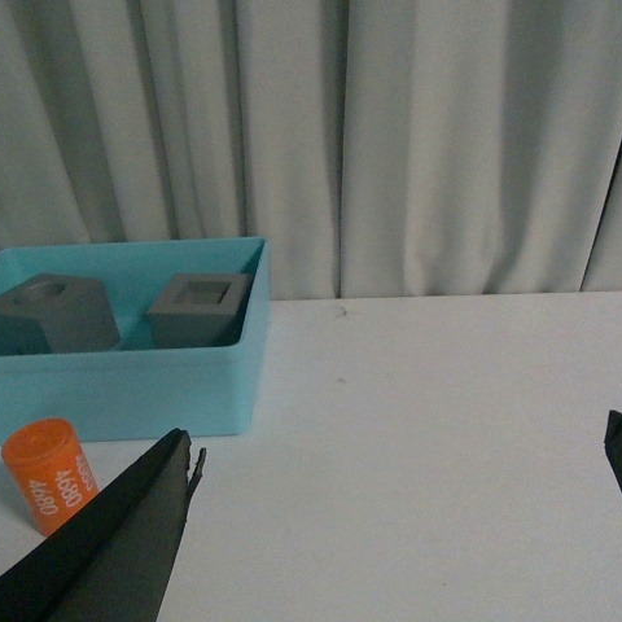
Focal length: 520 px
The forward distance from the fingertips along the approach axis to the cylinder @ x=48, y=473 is 17.5 centimeters.
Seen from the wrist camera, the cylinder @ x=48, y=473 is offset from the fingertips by 20.7 centimeters left.
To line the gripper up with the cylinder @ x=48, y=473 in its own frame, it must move 20.0 centimeters down.
